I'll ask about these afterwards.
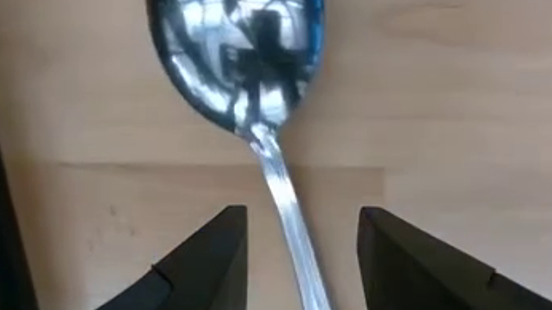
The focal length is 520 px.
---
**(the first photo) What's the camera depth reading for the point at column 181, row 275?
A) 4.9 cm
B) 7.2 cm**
B

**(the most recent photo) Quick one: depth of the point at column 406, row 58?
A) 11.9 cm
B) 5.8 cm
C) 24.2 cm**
A

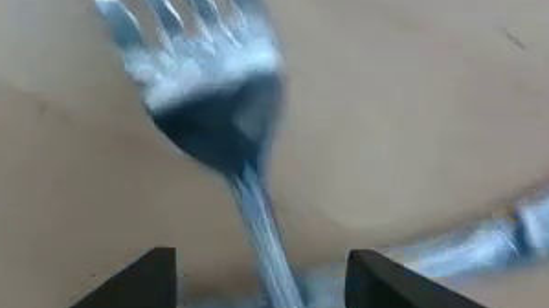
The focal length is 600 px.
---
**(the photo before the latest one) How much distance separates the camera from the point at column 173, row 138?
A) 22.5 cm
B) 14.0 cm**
B

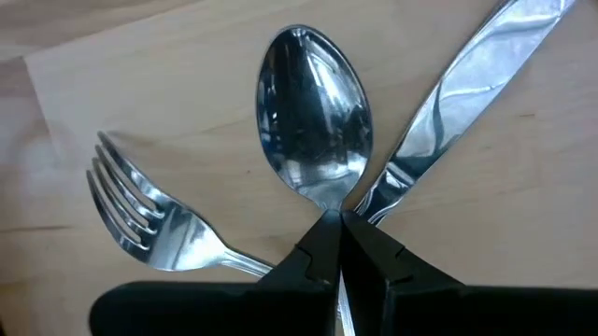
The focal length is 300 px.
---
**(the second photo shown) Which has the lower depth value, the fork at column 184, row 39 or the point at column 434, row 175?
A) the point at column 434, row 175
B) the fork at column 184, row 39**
B

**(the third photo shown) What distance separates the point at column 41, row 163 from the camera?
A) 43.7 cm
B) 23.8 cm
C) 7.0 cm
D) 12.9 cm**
D

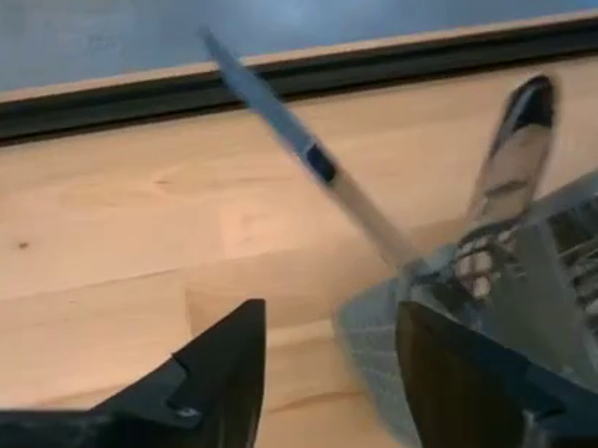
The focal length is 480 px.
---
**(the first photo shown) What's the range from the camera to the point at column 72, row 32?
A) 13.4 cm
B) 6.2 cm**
A

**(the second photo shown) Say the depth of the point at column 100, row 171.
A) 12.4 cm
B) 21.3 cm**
A

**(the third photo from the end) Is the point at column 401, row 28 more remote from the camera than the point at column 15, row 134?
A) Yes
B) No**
A

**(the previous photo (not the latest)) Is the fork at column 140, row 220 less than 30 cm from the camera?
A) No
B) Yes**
B

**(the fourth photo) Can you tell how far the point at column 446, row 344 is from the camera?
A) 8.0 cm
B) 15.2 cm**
A

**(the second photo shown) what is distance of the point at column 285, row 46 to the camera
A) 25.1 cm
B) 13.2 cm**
B

